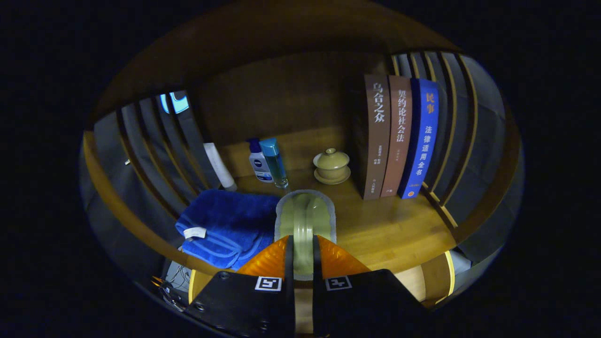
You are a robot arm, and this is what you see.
How much more distant than the folded blue towel at <225, 226> is the white tube at <218, 165>?
A. 458 mm
B. 127 mm
C. 241 mm
B
How far off is the countertop at <385, 230> from whoever took this picture?
A. 222 mm
B. 472 mm
C. 104 mm
D. 1005 mm
A
780 mm: is the spot at <238, 175> farther than that from the camera?
A. Yes
B. No
B
